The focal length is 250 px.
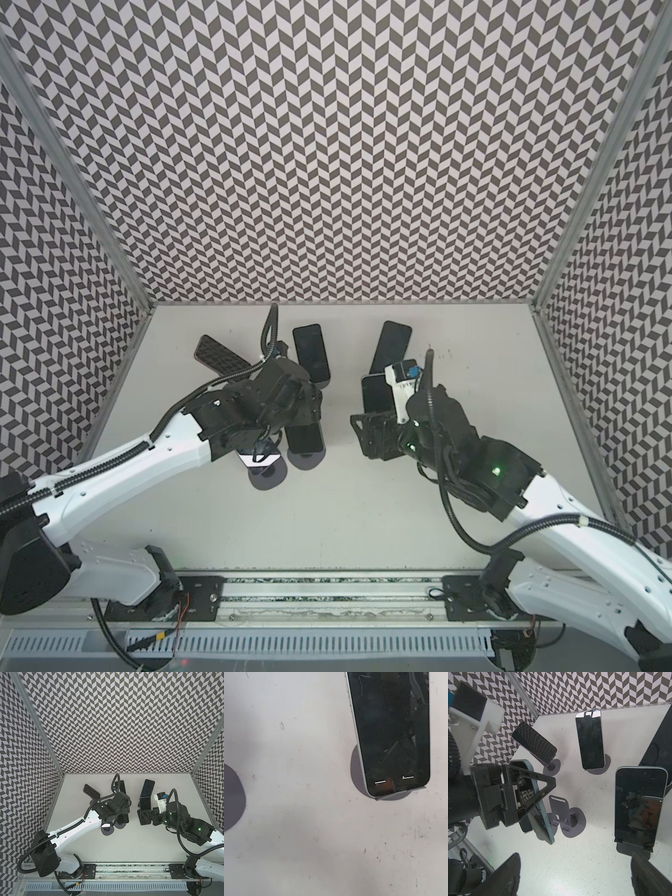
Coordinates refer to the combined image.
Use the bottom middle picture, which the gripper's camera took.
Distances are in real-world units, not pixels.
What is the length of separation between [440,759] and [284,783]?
198 millimetres

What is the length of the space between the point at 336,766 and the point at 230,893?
16.7 centimetres

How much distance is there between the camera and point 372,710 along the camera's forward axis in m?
0.23

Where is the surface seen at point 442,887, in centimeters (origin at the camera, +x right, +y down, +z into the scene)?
(12.0, 11.3, 26.2)

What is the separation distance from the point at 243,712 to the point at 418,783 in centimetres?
22.6

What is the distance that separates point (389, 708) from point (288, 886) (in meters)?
0.20

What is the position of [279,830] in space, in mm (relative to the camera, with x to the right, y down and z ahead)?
(-58, 50, 305)

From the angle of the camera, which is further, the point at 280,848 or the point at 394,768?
the point at 280,848

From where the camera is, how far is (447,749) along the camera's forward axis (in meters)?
0.33

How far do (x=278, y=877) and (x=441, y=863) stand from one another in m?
0.18

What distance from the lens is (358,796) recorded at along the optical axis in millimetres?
313

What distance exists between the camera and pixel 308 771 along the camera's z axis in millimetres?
330

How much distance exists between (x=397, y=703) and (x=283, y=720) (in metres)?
0.17

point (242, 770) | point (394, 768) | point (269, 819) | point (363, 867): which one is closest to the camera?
point (394, 768)

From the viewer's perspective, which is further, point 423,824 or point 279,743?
point 279,743

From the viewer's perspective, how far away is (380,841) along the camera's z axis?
28.9 centimetres

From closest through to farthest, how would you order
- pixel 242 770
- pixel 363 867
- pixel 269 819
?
1. pixel 363 867
2. pixel 269 819
3. pixel 242 770

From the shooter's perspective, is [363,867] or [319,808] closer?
[363,867]

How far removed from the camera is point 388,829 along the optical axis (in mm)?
295

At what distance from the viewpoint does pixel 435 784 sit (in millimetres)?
312

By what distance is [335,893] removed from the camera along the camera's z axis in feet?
0.90

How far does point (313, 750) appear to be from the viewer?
340 mm

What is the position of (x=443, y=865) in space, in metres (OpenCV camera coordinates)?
(0.125, 0.091, 0.271)
